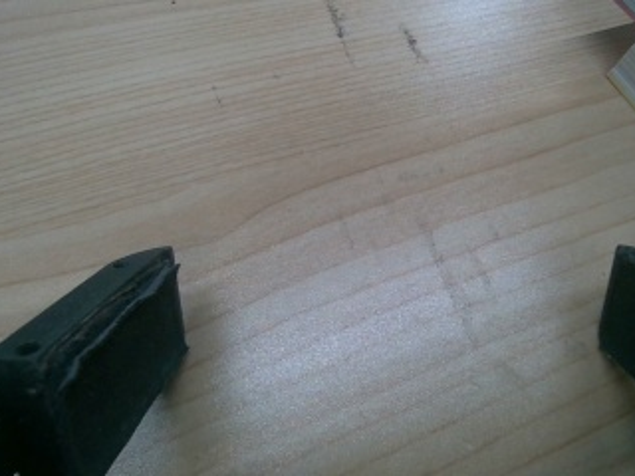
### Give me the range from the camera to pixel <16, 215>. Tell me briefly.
About 4.6 in.

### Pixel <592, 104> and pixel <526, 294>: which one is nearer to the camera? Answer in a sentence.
I'd say pixel <526, 294>.

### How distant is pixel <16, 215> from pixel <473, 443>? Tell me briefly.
Straight line: 4.9 in.

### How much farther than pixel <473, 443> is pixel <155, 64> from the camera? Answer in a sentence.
Pixel <155, 64> is farther by 2.0 in.

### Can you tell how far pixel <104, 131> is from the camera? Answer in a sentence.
It's 5.0 in away.

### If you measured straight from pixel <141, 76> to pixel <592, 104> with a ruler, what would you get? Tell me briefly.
~5.4 in

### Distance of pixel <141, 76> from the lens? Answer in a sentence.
The camera is 5.3 in from pixel <141, 76>.

